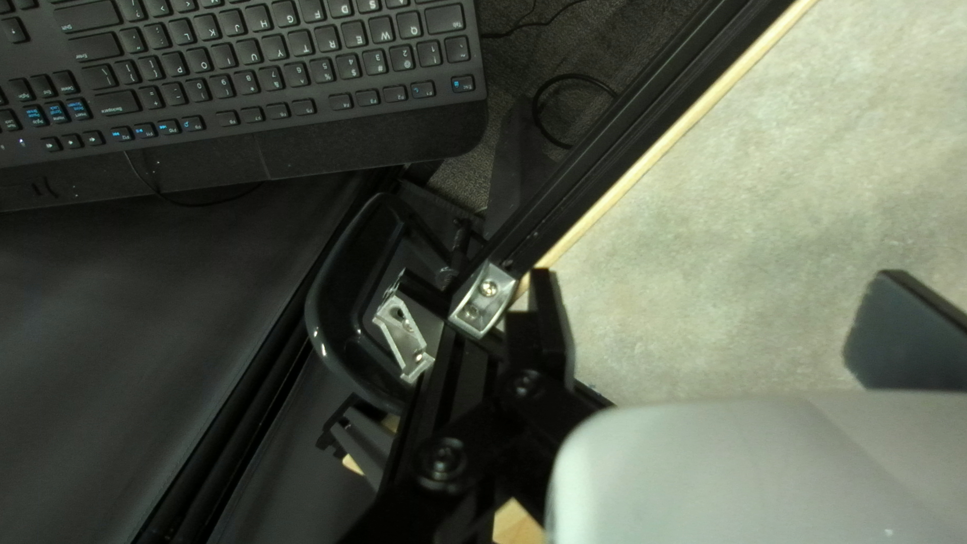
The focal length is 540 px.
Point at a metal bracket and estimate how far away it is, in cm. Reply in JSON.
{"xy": [485, 301], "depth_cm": 26.3}
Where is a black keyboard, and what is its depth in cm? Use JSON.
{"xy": [132, 74], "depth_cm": 38.7}
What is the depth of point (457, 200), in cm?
121.2
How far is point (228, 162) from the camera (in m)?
0.432
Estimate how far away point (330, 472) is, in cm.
57.7
